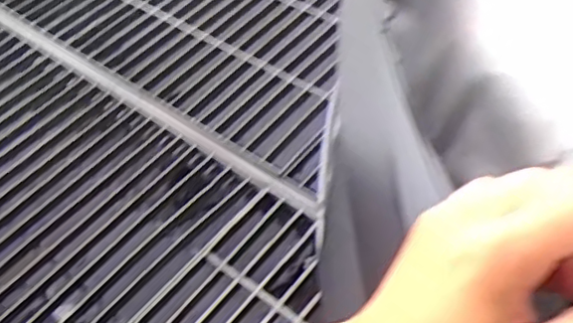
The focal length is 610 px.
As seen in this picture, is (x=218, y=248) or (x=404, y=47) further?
(x=218, y=248)

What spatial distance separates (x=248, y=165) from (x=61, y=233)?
0.366 meters

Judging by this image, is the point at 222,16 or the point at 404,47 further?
the point at 222,16

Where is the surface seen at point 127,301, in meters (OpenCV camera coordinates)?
(-0.264, 0.233, 1.008)

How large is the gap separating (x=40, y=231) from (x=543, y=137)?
0.991 metres

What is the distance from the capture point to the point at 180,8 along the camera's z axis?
145.9 cm

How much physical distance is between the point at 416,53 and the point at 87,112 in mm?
993

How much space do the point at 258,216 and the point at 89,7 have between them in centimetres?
78.6

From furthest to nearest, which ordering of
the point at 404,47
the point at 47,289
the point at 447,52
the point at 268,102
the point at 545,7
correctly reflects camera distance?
the point at 268,102 → the point at 47,289 → the point at 404,47 → the point at 447,52 → the point at 545,7

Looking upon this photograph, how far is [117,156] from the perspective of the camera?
3.889 ft

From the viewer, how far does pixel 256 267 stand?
1030 mm

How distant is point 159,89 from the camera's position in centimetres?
130.8

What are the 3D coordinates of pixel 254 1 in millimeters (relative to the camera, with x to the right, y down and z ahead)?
(-79, -391, 1474)

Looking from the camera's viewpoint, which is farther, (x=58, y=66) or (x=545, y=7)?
(x=58, y=66)

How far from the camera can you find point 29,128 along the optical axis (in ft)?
4.131

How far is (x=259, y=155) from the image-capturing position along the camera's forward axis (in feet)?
3.873

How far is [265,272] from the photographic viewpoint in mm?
1027

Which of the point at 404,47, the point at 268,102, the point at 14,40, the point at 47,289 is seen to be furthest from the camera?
the point at 14,40

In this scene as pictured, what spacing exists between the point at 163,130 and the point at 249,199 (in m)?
0.240

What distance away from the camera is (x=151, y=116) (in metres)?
1.237

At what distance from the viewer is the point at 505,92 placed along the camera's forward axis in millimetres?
319

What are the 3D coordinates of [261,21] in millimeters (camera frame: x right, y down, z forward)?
(-60, -328, 1414)
